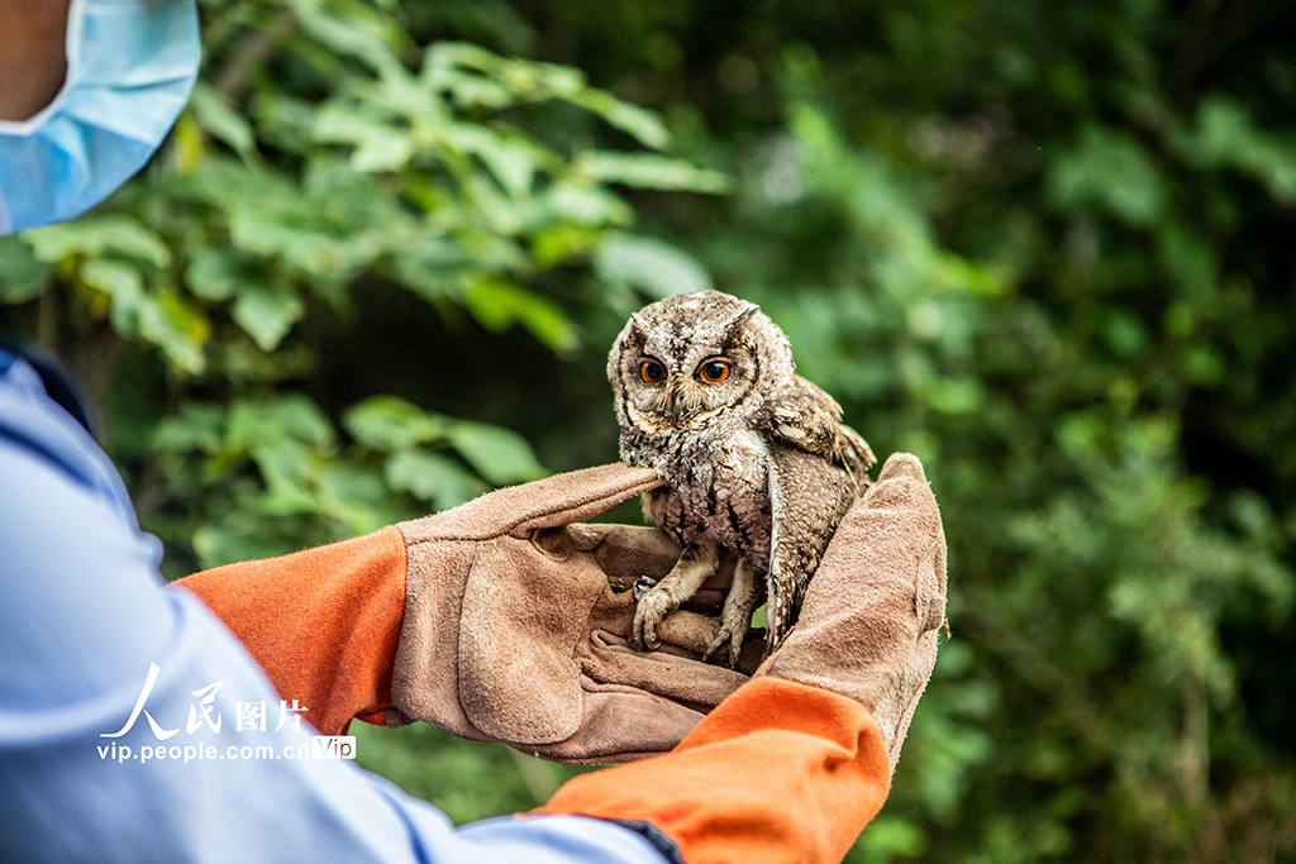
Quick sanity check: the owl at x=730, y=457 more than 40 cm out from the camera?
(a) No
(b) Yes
b
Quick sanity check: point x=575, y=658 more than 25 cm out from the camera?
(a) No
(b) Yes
b
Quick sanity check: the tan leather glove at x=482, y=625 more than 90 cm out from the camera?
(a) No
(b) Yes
a
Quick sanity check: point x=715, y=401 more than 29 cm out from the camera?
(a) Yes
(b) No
a
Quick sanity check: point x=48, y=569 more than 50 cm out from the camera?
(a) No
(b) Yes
a
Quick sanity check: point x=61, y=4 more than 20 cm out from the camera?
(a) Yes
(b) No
a
